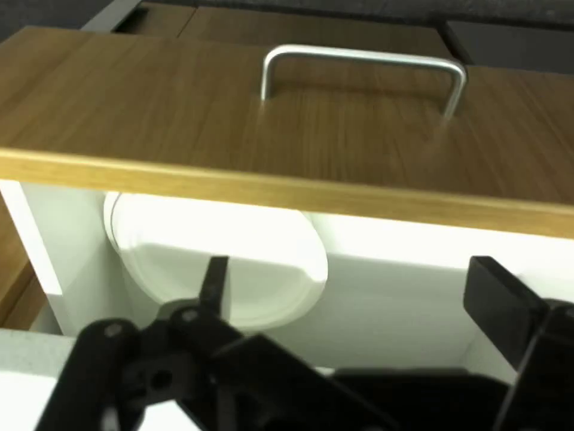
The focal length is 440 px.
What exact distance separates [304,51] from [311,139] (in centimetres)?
5.3

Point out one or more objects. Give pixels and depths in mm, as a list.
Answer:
- open drawer [163, 114]: 225 mm

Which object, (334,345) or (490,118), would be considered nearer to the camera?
(490,118)

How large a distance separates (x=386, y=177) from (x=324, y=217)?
6.32 inches

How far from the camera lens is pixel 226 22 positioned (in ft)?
2.63

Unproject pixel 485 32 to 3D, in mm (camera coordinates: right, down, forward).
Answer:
(349, -323, 799)

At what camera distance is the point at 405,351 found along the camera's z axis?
46.0 centimetres

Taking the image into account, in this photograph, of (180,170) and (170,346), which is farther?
(180,170)

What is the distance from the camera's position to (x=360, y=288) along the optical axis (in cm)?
41.0

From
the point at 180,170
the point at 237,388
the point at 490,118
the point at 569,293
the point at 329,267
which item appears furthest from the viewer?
the point at 329,267

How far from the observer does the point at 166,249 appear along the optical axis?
14.45 inches

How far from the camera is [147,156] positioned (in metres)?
0.20

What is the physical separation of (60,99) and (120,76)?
39 mm

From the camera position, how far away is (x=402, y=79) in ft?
0.92

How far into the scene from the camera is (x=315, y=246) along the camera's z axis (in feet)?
1.12

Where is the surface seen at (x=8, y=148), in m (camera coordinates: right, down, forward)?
(-0.126, -0.030, 0.192)

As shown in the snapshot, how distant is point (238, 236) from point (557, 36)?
766mm

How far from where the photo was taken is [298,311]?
37.6 cm
